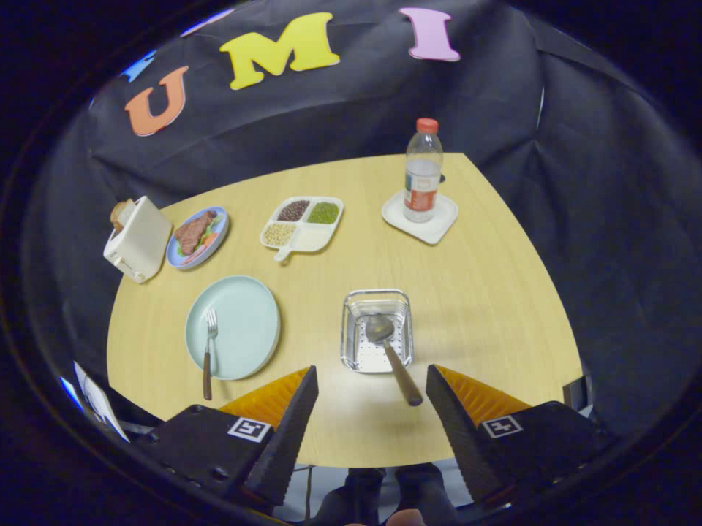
[request] How far back from the lens is pixel (399, 225)?
[A] 16 cm
[B] 26 cm
[C] 43 cm
[D] 73 cm
[reply] C
[request] From the camera's point of view, is pixel (385, 333) or pixel (484, 193) farther away?
[A] pixel (385, 333)
[B] pixel (484, 193)
[reply] B
[request] Am I right that pixel (263, 279) is closer to the camera than pixel (363, 372), or not?
[A] No
[B] Yes
[reply] A
[request] What distance is pixel (283, 315) from the camera at?
[A] 37 cm
[B] 64 cm
[reply] A
[request] Give the depth of pixel (457, 202) relative to the camera.
[A] 23 cm
[B] 47 cm
[reply] B
[request] Can you measure pixel (263, 279) to pixel (399, 225)?
[A] 198 cm
[B] 28 cm
[C] 54 cm
[D] 103 cm
[reply] B
